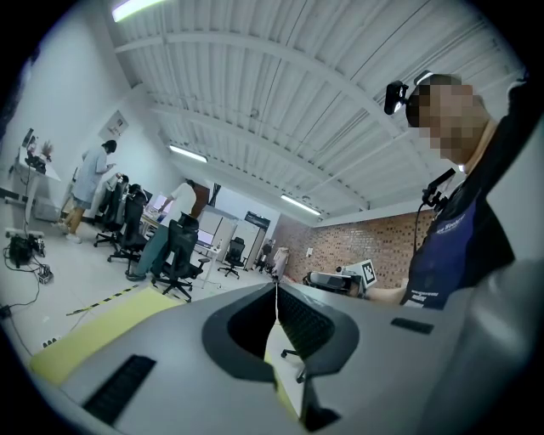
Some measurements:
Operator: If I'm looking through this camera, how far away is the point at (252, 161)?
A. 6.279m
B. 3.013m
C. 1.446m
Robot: B
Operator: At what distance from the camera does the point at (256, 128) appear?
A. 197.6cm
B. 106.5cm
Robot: A
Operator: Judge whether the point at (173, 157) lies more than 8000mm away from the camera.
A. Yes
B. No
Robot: B
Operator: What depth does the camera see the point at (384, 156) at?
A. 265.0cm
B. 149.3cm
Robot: B
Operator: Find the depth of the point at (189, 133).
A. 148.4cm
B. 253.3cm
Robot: B
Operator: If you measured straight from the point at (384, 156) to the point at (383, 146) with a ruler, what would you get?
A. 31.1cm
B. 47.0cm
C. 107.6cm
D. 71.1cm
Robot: B
